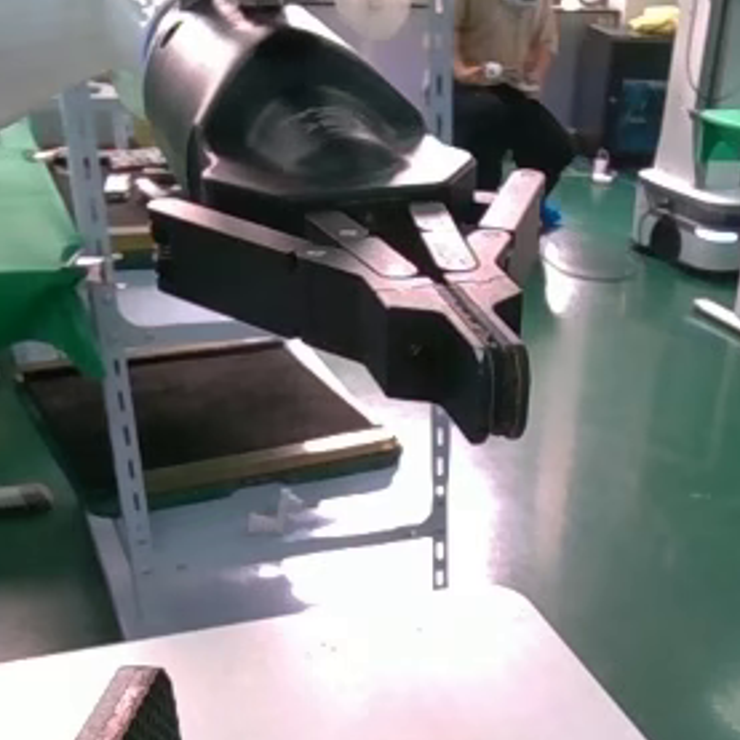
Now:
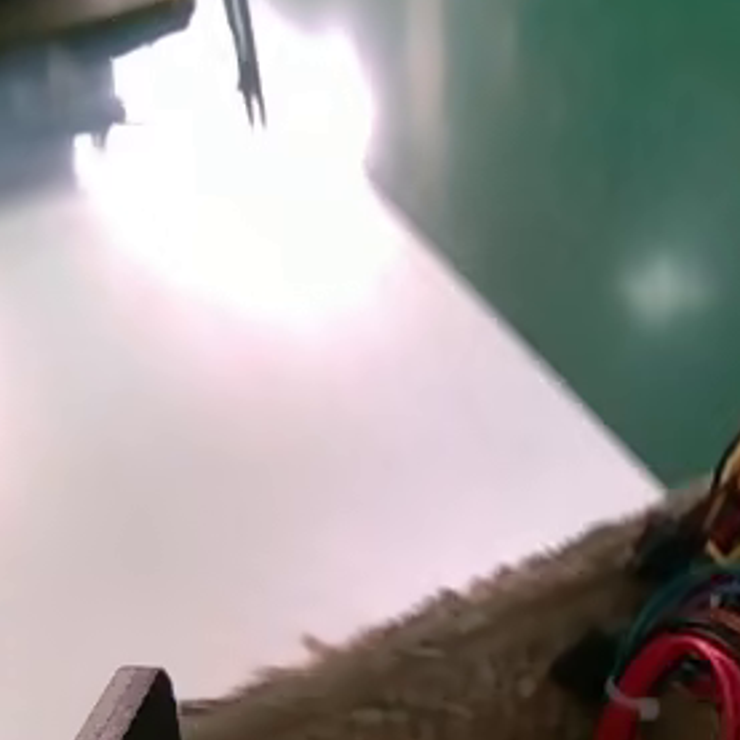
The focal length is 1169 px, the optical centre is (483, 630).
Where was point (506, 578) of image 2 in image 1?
out of view
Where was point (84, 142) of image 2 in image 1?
[292, 551]
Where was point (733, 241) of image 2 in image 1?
out of view
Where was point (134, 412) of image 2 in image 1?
out of view
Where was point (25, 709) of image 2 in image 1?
out of view
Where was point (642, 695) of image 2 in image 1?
out of view
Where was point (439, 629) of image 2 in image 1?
out of view
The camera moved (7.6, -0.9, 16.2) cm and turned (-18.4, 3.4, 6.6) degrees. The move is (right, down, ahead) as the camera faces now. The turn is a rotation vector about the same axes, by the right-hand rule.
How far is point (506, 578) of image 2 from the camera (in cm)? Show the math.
Same point in image 1: out of view, so can't triangulate
Estimated depth ≈ 28.6 cm
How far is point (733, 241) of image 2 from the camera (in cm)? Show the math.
Same point in image 1: out of view, so can't triangulate
Estimated depth ≈ 190.6 cm
